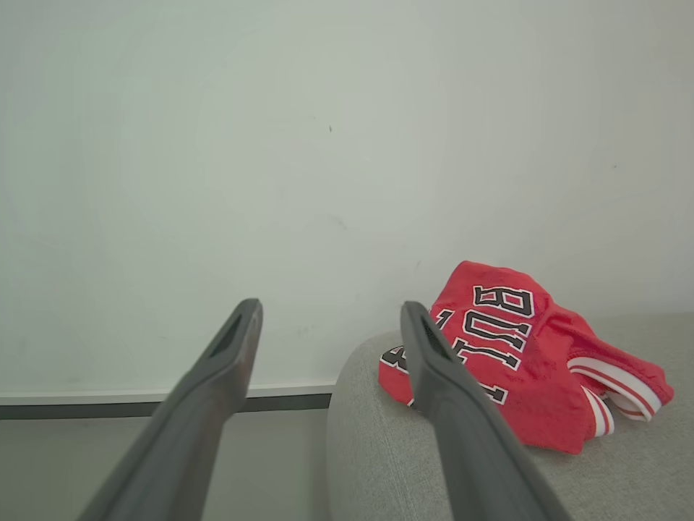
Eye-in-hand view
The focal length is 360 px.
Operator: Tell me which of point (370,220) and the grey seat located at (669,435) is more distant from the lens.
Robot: Point (370,220) is deeper.
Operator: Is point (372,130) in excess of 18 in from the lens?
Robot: yes
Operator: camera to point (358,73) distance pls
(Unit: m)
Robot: 0.597 m or so.
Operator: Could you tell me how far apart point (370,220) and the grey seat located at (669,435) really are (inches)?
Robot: Close to 19.9 in.
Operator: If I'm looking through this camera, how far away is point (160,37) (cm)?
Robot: Its depth is about 54.6 cm.
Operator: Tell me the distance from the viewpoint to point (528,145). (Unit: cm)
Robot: The depth is 66.6 cm.
